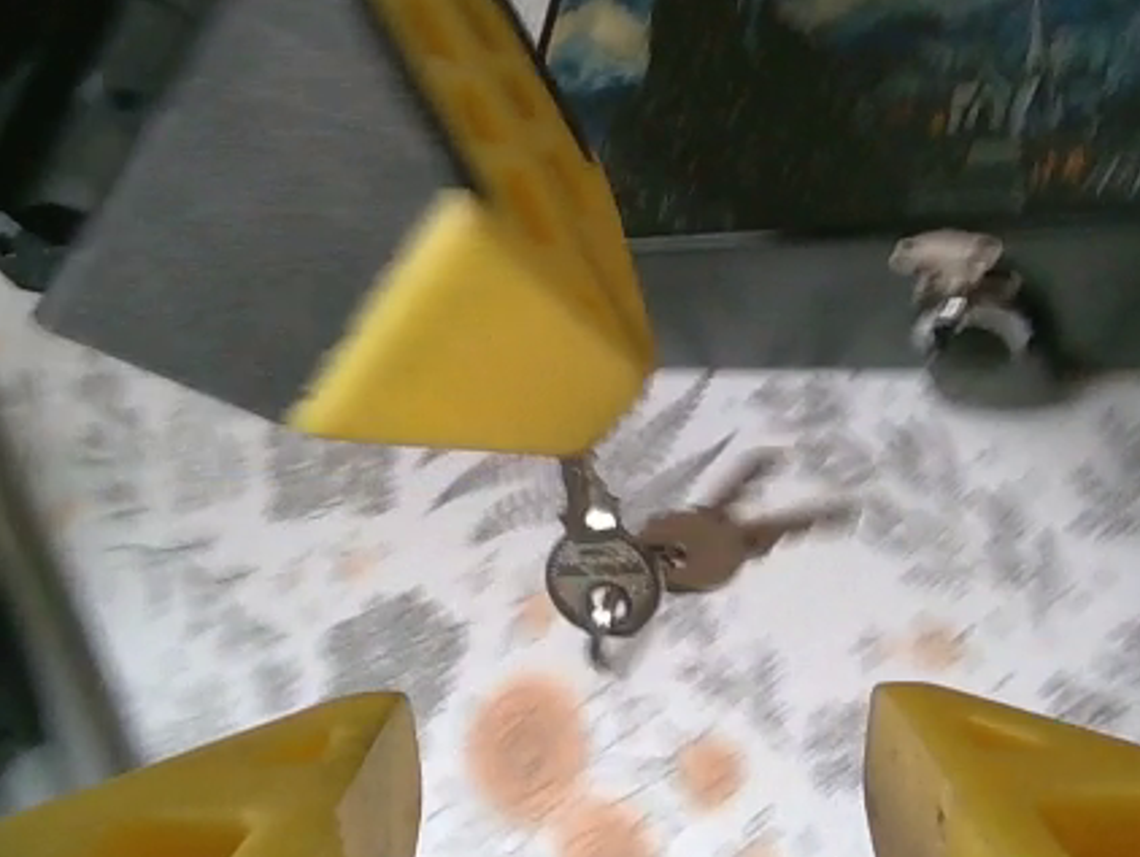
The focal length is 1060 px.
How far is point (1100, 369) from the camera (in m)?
0.281
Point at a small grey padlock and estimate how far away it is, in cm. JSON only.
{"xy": [979, 341], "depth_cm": 25.7}
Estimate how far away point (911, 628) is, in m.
0.276
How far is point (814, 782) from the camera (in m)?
0.270
